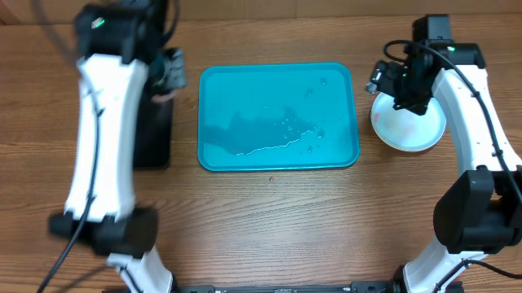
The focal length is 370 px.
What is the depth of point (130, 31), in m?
0.41
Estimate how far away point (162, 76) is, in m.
0.56
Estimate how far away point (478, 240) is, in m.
0.48
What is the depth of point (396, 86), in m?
0.73
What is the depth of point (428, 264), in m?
0.60
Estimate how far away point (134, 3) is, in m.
0.48
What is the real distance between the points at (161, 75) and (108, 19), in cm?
14.9
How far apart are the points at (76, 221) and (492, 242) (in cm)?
52.9
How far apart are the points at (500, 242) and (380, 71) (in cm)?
39.9
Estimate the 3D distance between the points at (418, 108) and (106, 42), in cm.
59.1
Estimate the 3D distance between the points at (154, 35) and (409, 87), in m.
0.47
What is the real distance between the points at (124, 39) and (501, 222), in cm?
51.0
